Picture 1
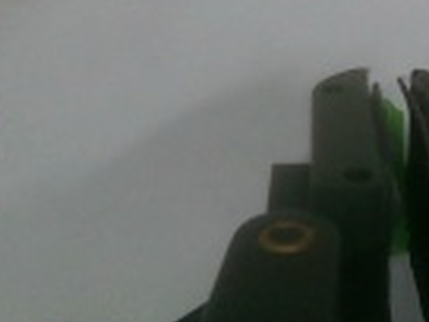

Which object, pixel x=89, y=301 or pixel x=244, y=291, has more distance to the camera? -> pixel x=89, y=301
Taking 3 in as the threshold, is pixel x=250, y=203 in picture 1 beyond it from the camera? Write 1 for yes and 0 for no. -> 1
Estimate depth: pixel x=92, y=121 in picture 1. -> 4.5 in
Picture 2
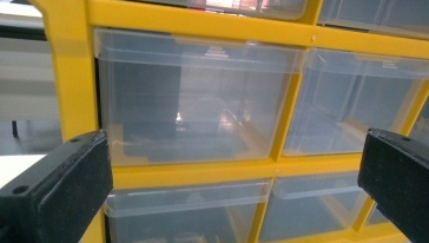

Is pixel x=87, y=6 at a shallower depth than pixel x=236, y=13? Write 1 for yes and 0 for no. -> 1
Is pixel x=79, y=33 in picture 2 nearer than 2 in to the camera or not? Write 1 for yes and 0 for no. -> 0
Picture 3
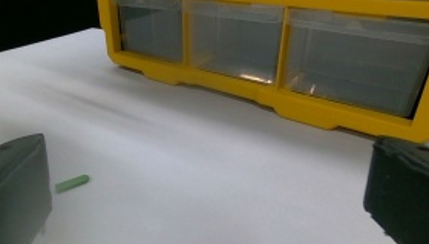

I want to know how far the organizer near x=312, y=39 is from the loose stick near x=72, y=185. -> 9.6 in
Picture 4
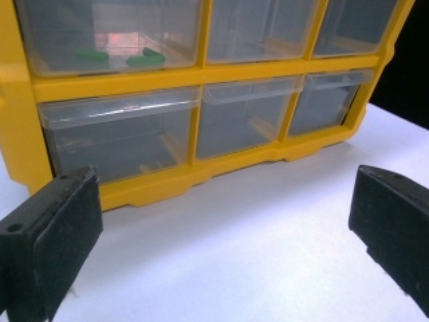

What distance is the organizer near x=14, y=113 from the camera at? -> 6.4 in
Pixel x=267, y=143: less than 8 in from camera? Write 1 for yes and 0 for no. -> 0
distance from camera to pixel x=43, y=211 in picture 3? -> 3.3 in
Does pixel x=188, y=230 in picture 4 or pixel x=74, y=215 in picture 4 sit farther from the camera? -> pixel x=188, y=230 in picture 4
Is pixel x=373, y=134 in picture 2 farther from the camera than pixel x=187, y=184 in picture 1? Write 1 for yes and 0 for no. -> 0
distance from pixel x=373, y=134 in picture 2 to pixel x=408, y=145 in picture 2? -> 0.4 in
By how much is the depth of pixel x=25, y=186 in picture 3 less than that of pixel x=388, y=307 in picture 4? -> 5.7 in
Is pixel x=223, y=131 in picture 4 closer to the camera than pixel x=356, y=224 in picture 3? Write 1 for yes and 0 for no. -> 0
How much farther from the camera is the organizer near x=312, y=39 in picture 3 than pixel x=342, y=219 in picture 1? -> 9.6 in
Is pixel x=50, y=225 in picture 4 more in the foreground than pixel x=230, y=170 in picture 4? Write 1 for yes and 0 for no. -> 1
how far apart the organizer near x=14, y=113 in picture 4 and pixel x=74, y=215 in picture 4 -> 4.9 in
